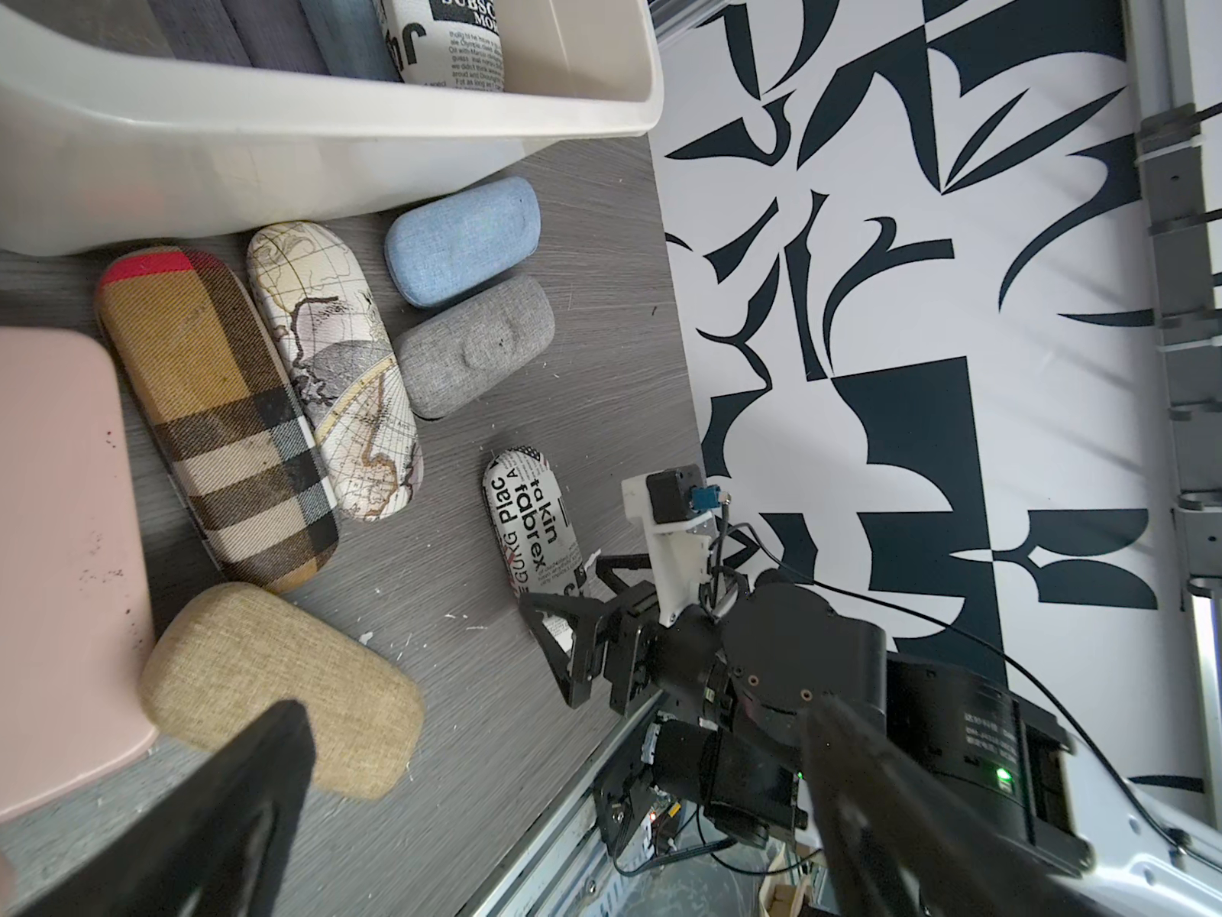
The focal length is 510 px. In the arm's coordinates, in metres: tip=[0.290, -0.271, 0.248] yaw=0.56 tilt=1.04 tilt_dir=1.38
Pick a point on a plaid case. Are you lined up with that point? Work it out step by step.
Plaid case: pixel (176, 313)
Spot straight below the gripper: (216, 641)
Gap right in the image ≈ -0.028 m
Gap up in the image ≈ 0.125 m
Image right, in the arm's axes = (cos(yaw), sin(yaw)) = (cos(0.56), sin(0.56)) = (0.847, 0.531)
Image up, in the arm's axes = (-sin(yaw), cos(yaw)) = (-0.531, 0.847)
Move = gap right × image right + gap up × image up = -0.028 × (0.847, 0.531) + 0.125 × (-0.531, 0.847) = (-0.090, 0.091) m
Target = tip + move = (0.290, -0.271) + (-0.090, 0.091) = (0.200, -0.180) m
Length of the move = √((-0.090)² + 0.091²) = 0.128 m
Lined up (within 0.02 m)? 0.128 ≥ 0.02, so no
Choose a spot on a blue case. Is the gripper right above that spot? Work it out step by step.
Blue case: pixel (451, 243)
Spot straight below the gripper: (216, 641)
Gap right in the image ≈ 0.113 m
Gap up in the image ≈ 0.222 m
Image right, in the arm's axes = (cos(yaw), sin(yaw)) = (cos(0.56), sin(0.56)) = (0.847, 0.531)
Image up, in the arm's axes = (-sin(yaw), cos(yaw)) = (-0.531, 0.847)
Move = gap right × image right + gap up × image up = 0.113 × (0.847, 0.531) + 0.222 × (-0.531, 0.847) = (-0.022, 0.248) m
Target = tip + move = (0.290, -0.271) + (-0.022, 0.248) = (0.268, -0.023) m
Length of the move = √((-0.022)² + 0.248²) = 0.249 m
Lined up (within 0.02 m)? 0.249 ≥ 0.02, so no
